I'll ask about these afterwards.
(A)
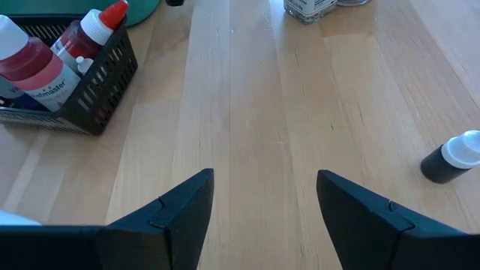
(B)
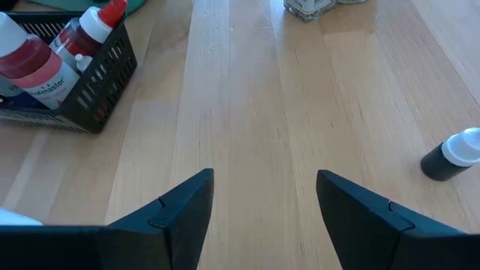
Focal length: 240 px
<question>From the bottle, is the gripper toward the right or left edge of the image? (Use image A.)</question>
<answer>Left.</answer>
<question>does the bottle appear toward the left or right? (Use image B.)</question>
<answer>Right.</answer>
